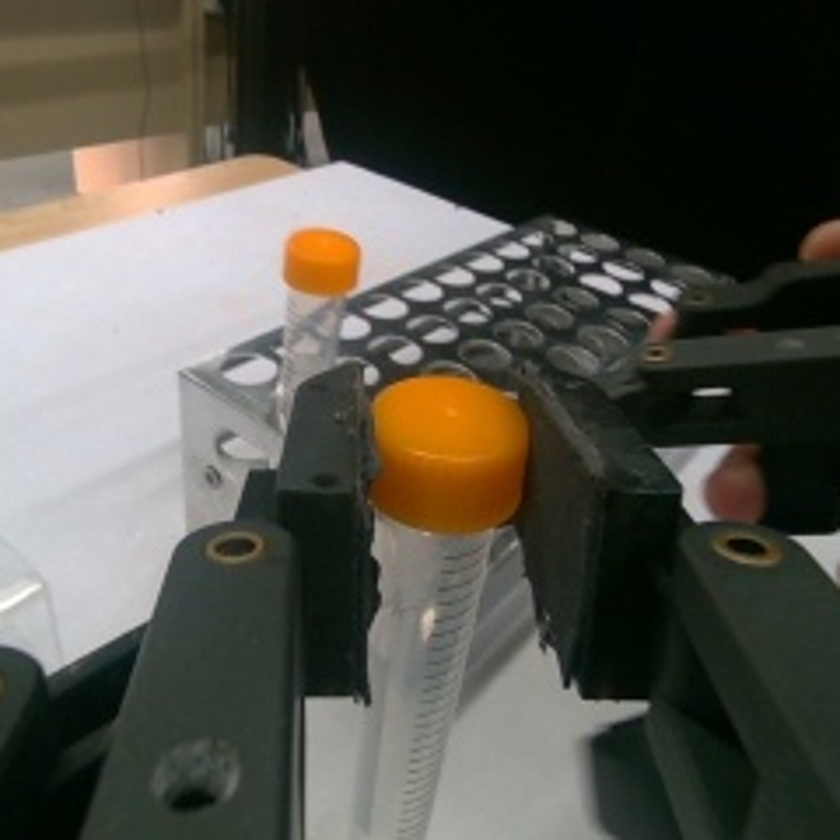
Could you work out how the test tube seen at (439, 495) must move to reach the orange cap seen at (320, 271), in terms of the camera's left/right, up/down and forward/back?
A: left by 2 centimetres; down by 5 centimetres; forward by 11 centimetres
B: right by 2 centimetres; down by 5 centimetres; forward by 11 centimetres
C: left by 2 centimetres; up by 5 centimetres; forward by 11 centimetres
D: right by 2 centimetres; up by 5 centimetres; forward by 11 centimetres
C
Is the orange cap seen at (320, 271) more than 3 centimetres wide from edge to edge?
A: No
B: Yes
A
